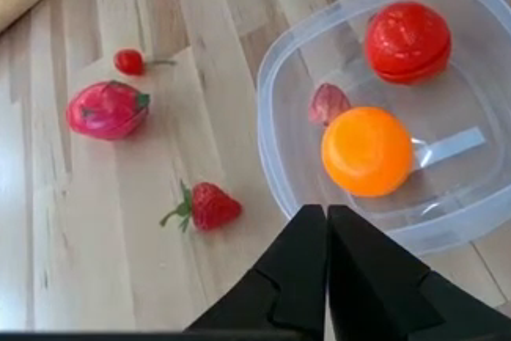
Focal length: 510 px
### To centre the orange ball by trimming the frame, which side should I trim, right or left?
left

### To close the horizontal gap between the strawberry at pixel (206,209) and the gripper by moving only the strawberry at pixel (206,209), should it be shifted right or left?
right

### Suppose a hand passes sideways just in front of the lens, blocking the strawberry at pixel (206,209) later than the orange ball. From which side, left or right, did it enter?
right

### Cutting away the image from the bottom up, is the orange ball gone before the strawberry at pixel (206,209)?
no

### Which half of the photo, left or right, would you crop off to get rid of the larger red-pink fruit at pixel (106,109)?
left

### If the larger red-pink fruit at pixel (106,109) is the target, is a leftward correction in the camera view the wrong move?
no

